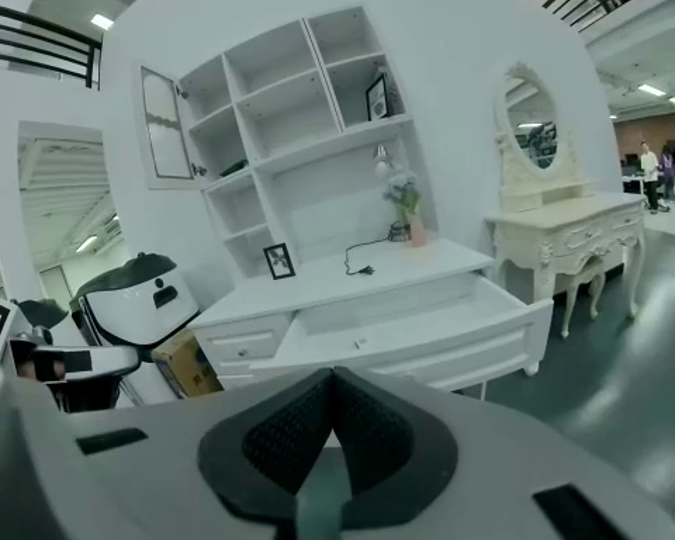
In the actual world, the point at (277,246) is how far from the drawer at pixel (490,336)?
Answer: 804 mm
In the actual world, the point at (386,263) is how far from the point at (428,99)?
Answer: 902 mm
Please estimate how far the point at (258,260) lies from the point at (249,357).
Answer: 649 mm
